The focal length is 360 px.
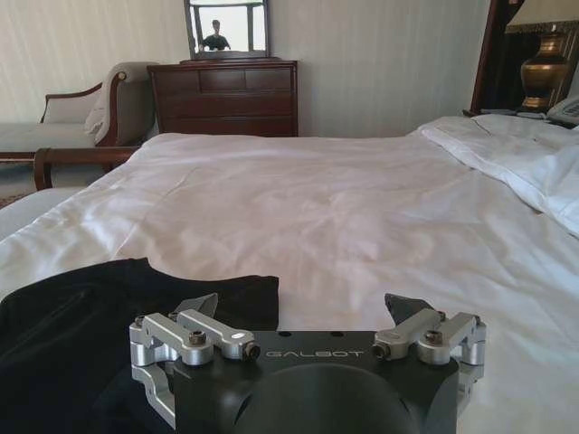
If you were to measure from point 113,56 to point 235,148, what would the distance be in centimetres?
265.7

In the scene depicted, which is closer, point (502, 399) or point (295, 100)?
point (502, 399)

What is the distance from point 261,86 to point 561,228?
8.024ft

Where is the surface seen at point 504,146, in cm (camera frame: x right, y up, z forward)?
(64.3, 21.6, 103.4)

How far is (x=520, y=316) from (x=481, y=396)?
157mm

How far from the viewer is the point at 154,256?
58.8 centimetres

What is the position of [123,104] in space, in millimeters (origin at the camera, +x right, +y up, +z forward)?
(-1228, 873, 2671)

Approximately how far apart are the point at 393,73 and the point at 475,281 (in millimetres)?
3021

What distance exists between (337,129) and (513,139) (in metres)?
2.340

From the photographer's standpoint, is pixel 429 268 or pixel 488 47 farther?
pixel 488 47

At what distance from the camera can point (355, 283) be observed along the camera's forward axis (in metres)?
0.512

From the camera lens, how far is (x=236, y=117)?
9.299 feet

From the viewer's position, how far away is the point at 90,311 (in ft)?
1.438

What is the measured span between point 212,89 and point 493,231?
100.09 inches

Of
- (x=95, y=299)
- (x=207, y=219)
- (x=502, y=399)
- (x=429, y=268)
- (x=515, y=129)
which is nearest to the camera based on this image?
(x=502, y=399)

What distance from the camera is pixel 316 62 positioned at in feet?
10.176

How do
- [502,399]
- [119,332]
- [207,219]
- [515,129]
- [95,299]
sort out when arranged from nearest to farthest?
[502,399] → [119,332] → [95,299] → [207,219] → [515,129]

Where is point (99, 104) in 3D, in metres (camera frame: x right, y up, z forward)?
(-1.506, 0.935, 2.856)

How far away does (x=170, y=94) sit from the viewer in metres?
2.789

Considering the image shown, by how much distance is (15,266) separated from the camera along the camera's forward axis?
23.06 inches

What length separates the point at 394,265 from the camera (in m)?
0.546

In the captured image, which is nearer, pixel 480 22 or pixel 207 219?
pixel 207 219

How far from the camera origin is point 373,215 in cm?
68.6
